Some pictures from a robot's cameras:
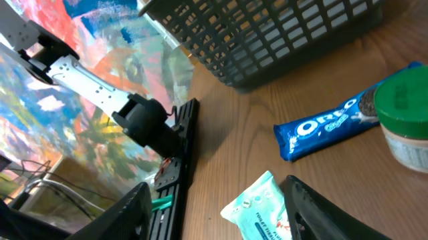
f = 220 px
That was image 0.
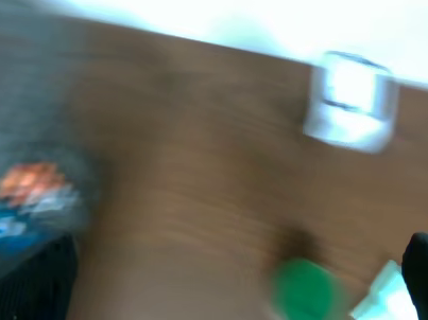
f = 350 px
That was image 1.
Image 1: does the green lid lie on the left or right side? right
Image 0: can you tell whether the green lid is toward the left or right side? right
